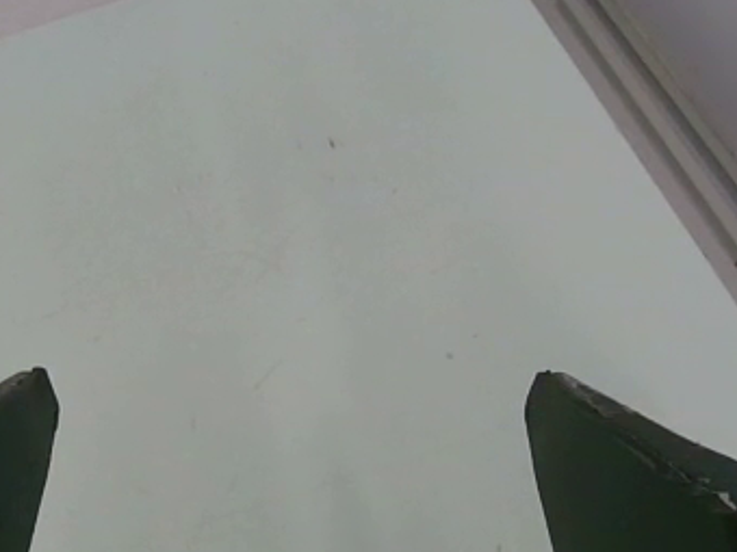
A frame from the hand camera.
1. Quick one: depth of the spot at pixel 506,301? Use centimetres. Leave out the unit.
48.6
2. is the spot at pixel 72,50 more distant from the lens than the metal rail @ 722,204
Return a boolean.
True
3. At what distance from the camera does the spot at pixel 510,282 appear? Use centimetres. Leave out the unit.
49.3
